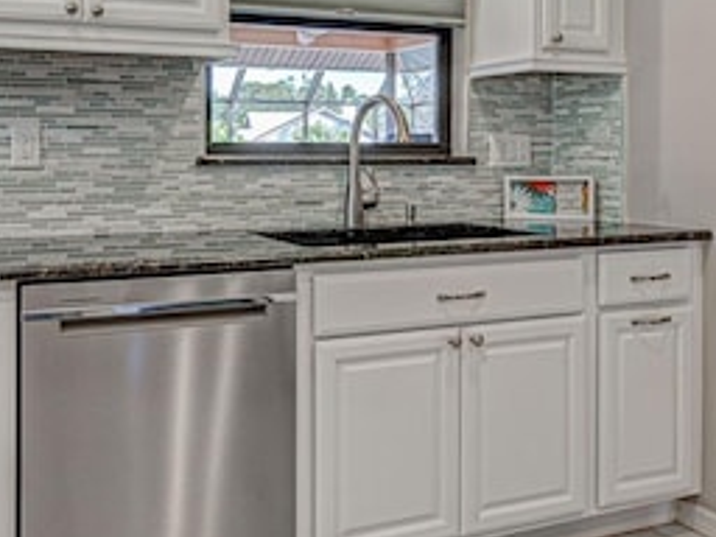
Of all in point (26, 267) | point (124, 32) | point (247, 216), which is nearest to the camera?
point (26, 267)

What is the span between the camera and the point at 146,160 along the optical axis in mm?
2633

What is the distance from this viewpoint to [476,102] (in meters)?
3.20

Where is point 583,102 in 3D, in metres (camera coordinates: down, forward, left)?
(-0.59, 3.24, -0.78)

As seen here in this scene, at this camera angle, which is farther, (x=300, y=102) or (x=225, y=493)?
(x=300, y=102)

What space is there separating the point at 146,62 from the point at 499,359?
51.5 inches

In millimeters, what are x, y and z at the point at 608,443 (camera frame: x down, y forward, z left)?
(496, 2735, -712)

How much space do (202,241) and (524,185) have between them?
123 centimetres

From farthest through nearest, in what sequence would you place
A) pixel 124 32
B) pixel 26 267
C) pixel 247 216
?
pixel 247 216
pixel 124 32
pixel 26 267

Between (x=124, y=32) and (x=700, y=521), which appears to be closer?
(x=124, y=32)

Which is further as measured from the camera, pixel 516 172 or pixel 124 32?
pixel 516 172

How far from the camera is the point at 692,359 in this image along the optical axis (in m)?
2.87

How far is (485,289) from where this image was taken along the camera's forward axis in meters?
2.48

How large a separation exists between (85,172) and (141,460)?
909mm

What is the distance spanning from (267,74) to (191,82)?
330mm

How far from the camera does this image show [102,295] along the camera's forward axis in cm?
196

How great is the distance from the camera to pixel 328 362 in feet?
7.47

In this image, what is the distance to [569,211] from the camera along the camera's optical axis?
10.2 feet

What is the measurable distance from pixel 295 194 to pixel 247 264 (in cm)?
81

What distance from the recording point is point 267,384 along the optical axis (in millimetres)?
2181

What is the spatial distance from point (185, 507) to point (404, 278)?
771 millimetres

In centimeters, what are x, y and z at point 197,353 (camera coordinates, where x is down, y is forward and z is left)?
(19, 208, 37)

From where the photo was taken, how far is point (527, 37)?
114 inches
